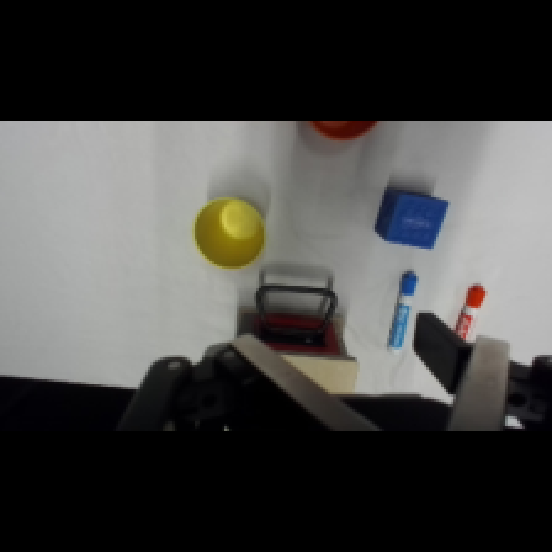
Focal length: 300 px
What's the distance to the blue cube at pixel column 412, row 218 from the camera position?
325 mm
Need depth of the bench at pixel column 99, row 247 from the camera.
417 mm
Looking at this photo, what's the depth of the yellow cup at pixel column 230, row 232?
395 mm
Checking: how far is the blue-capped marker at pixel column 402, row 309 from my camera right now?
403 mm
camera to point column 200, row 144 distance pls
360 mm
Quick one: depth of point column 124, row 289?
439 mm
